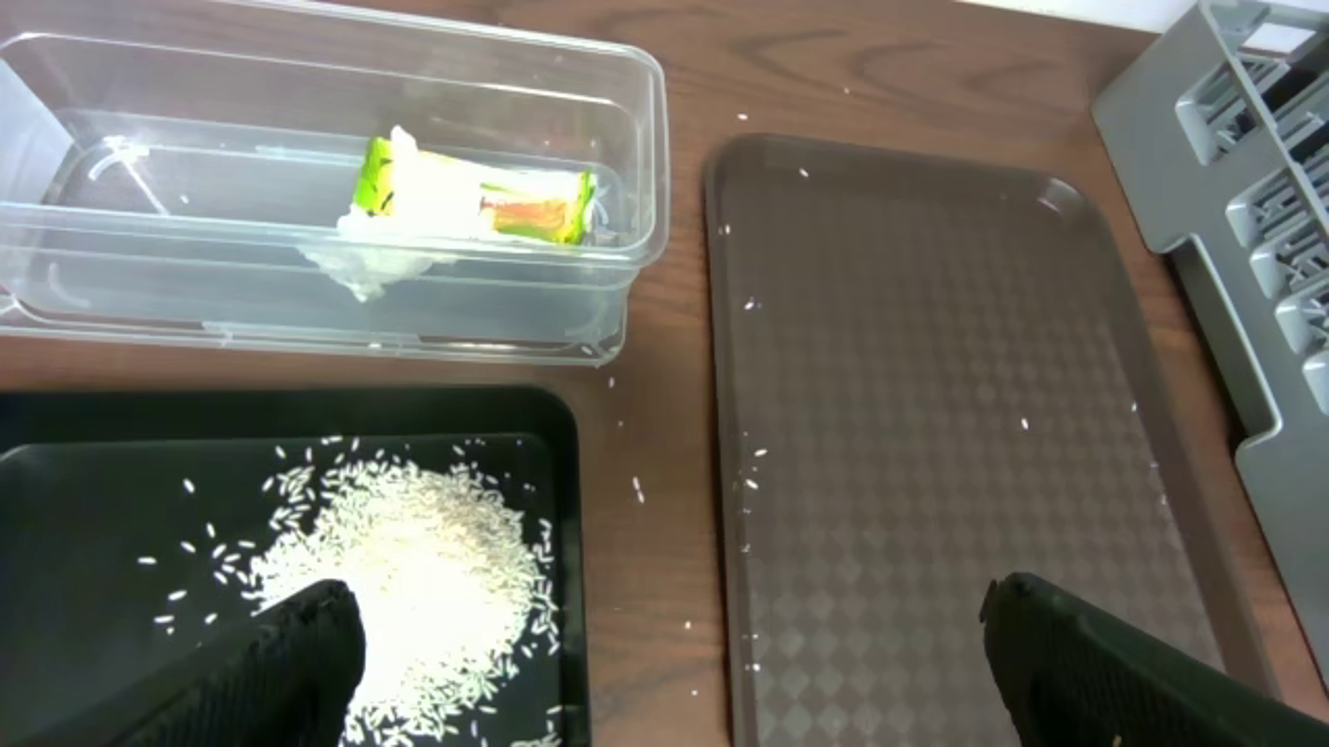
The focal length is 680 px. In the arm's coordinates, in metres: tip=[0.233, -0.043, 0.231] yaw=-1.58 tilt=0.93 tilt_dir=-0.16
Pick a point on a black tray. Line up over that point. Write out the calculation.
Black tray: pixel (104, 453)
Spot straight below the gripper: (556, 678)
Offset right in the picture ≈ -0.217 m
Offset up in the picture ≈ 0.092 m
Picture right, in the arm's axes = (cos(yaw), sin(yaw)) = (cos(-1.58), sin(-1.58)) = (-0.009, -1.000)
Picture up, in the arm's axes = (-sin(yaw), cos(yaw)) = (1.000, -0.009)
Move = offset right * picture right + offset up * picture up = -0.217 * (-0.009, -1.000) + 0.092 * (1.000, -0.009) = (0.094, 0.216) m
Target = tip + move = (0.233, -0.043) + (0.094, 0.216) = (0.327, 0.173) m
Distance to move = sqrt(0.094^2 + 0.216^2) = 0.236 m
Lined up to begin with (within 0.02 m)? 0.236 >= 0.02, so no
